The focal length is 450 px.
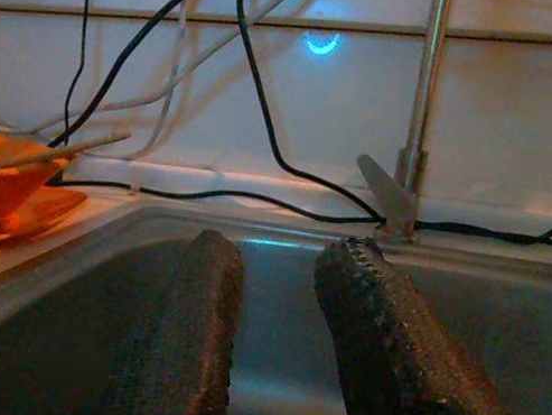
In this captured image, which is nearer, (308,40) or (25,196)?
(25,196)

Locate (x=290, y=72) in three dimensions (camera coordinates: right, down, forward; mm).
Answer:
(14, -136, 462)

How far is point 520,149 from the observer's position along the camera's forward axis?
44.2cm

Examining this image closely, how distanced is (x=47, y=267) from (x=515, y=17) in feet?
1.432

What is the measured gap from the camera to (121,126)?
507 millimetres

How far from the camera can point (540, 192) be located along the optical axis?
44.7 cm

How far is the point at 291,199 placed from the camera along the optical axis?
479mm

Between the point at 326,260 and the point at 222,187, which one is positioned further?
the point at 222,187

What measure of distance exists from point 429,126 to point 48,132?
1.376ft

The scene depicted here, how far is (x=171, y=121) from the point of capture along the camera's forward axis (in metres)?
0.495

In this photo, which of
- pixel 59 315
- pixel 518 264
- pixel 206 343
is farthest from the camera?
pixel 518 264

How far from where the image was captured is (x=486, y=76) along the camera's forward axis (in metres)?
0.433

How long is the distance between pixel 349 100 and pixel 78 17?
0.313 metres

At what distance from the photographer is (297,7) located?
446mm

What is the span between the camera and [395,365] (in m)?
0.065

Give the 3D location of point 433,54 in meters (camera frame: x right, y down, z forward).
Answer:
(0.136, -0.132, 0.400)

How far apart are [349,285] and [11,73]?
0.577 metres

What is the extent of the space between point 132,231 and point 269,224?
127 mm

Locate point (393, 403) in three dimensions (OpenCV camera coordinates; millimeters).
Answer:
(17, 28, 64)

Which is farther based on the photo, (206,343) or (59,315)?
(59,315)

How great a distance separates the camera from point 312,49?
45.6 centimetres

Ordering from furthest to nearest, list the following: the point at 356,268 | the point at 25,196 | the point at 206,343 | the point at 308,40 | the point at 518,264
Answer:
1. the point at 308,40
2. the point at 518,264
3. the point at 25,196
4. the point at 356,268
5. the point at 206,343

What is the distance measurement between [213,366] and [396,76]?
427 mm
